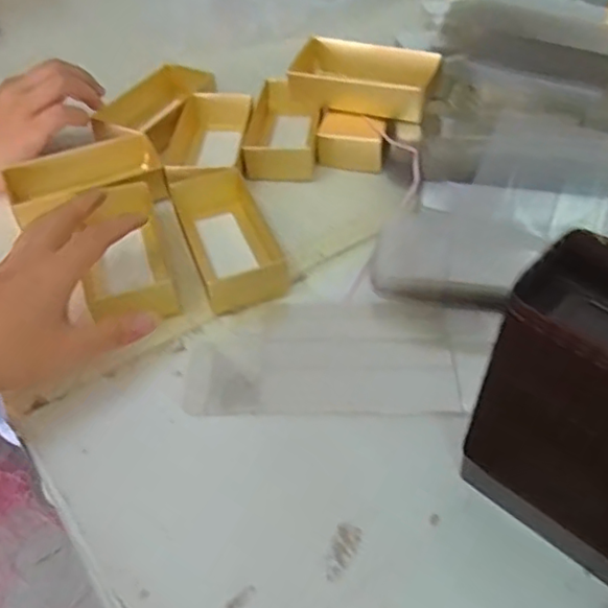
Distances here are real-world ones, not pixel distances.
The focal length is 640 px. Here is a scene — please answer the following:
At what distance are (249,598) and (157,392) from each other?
134 mm

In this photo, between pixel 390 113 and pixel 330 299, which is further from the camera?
pixel 390 113

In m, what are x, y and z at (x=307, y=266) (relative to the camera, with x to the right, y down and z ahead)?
(0.003, -0.026, 0.455)

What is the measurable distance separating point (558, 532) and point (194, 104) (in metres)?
0.438

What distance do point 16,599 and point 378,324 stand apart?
905mm

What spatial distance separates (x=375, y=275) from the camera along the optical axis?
1.387 ft

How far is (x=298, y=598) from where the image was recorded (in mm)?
300

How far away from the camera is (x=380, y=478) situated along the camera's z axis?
0.341 metres

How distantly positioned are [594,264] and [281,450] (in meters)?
0.190

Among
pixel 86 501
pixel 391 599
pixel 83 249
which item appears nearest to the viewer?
pixel 391 599

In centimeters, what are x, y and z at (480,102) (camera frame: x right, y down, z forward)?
(15.3, -17.5, 55.6)

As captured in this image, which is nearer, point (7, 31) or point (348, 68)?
point (348, 68)

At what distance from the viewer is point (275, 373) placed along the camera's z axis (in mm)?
391

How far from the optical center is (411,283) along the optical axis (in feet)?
1.352

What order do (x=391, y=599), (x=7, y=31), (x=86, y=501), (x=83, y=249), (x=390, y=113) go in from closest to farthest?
(x=391, y=599)
(x=86, y=501)
(x=83, y=249)
(x=390, y=113)
(x=7, y=31)

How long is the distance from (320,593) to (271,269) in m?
0.200

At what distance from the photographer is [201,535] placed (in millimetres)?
323

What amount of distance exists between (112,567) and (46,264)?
0.534ft

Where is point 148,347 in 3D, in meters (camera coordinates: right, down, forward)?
(-0.098, 0.028, 0.407)

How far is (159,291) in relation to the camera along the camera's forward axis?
0.416 meters

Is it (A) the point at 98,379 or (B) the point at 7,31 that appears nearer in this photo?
(A) the point at 98,379

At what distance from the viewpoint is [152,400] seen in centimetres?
38.0

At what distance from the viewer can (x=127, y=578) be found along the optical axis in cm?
30.7
